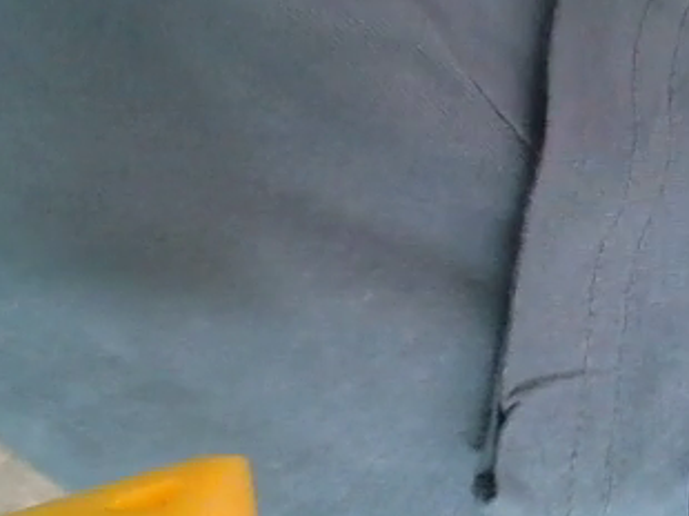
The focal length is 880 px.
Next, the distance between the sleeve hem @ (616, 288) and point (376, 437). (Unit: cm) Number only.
4.5
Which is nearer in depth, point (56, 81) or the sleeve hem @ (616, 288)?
point (56, 81)
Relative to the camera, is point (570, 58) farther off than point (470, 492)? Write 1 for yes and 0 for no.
0
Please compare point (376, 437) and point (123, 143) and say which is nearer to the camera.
point (123, 143)
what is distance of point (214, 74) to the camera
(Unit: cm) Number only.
11.5
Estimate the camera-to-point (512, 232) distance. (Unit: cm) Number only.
13.1
